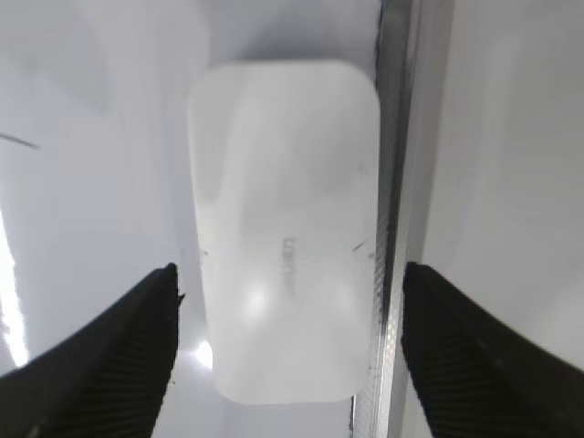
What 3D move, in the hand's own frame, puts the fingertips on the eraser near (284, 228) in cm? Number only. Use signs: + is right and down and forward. [-0.1, -0.4, 3.1]
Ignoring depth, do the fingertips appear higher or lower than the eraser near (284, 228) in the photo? lower
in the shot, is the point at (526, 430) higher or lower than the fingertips lower
